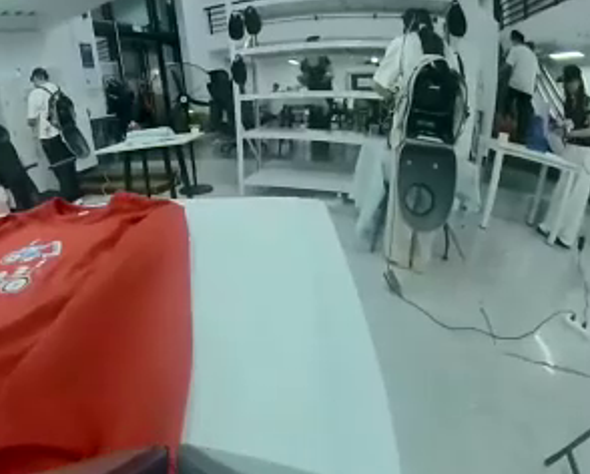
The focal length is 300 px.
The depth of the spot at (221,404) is 0.163 m.
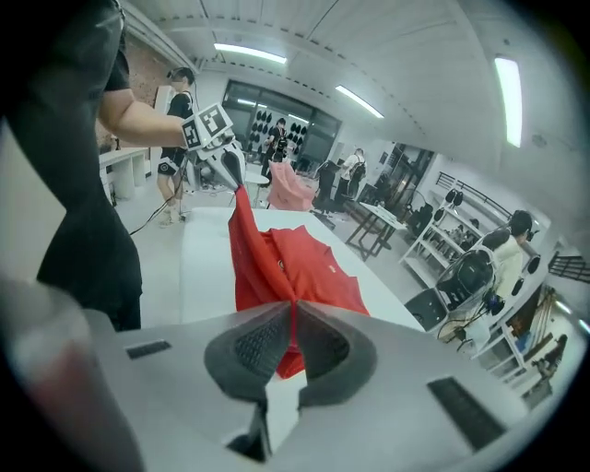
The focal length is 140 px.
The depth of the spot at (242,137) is 3.450 m.
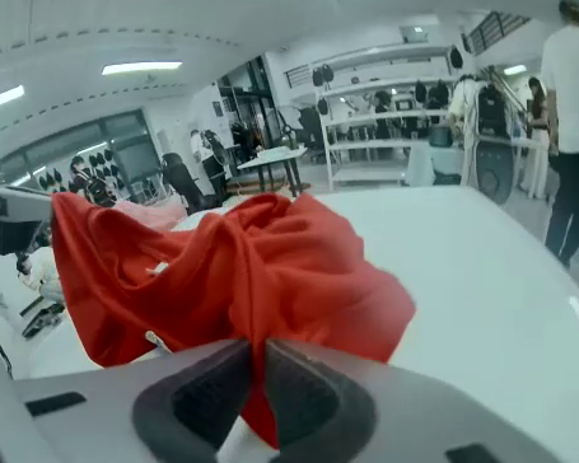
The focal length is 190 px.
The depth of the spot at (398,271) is 0.216 m.
